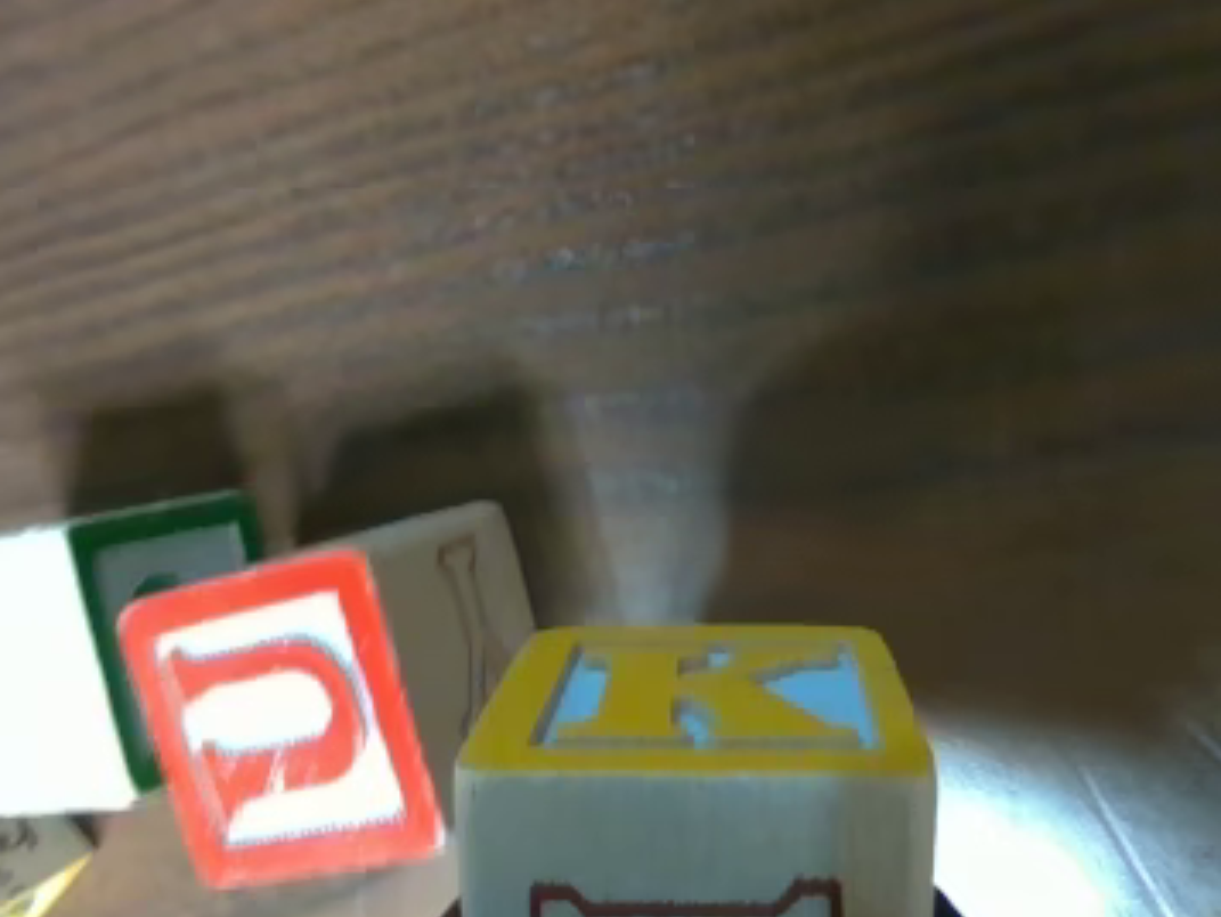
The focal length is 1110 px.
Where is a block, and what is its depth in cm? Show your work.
Position in the image: (699, 792)
Edge pixels: (463, 910), (931, 910)
Apparent span = 931 − 463 = 468 px
Real span ≈ 3.1 cm
Depth = focal length × real span / apparent span = 1110 × 3.1 / 468 = 7.4 cm
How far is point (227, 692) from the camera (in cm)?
10.7
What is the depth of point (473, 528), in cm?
12.1
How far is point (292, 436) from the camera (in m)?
0.134
